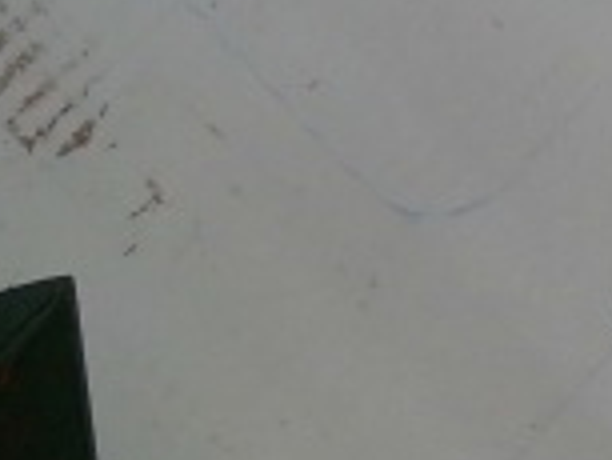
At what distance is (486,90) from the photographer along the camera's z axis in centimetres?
32.5

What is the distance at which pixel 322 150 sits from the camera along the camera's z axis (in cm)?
32.2

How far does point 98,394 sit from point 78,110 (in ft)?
0.330

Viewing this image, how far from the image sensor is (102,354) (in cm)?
31.0

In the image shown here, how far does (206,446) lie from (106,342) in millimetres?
50

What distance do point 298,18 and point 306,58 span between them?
1.6cm

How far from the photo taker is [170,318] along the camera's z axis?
312mm

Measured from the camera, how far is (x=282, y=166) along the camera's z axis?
321mm

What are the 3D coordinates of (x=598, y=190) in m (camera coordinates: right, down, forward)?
(0.111, -0.015, 0.319)

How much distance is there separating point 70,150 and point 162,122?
3.3 cm

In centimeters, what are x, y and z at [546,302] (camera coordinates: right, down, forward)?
(8.9, 2.7, 31.2)

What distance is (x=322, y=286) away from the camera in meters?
0.313

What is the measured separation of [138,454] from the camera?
11.99 inches

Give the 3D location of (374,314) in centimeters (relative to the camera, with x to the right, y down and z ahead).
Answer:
(2.5, 3.0, 31.2)

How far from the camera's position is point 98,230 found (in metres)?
0.317

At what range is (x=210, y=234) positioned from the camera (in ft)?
1.039

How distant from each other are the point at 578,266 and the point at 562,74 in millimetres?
74

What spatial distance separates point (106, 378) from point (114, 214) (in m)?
0.057
